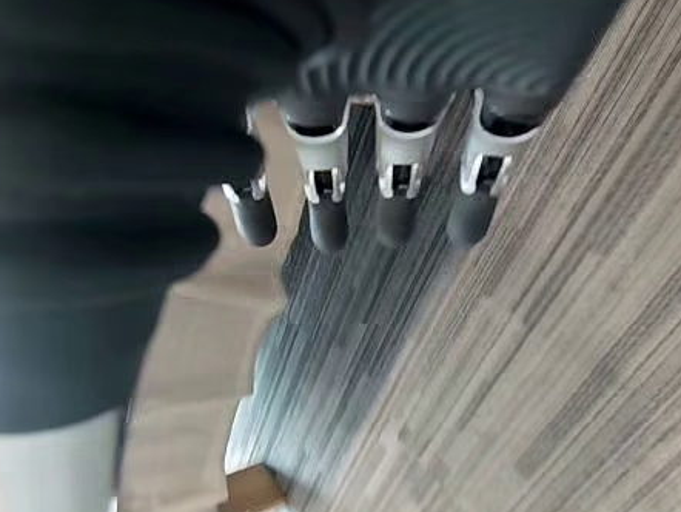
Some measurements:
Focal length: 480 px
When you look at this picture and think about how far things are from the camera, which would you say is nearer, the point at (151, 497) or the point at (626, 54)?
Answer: The point at (626, 54)
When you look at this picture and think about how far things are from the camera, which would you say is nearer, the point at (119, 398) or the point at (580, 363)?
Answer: The point at (119, 398)
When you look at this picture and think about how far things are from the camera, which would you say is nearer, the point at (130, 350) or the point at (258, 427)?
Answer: The point at (130, 350)
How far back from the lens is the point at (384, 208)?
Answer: 7.0 in
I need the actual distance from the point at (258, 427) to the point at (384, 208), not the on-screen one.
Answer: 46.1 in
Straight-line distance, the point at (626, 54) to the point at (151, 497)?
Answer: 36.7 in
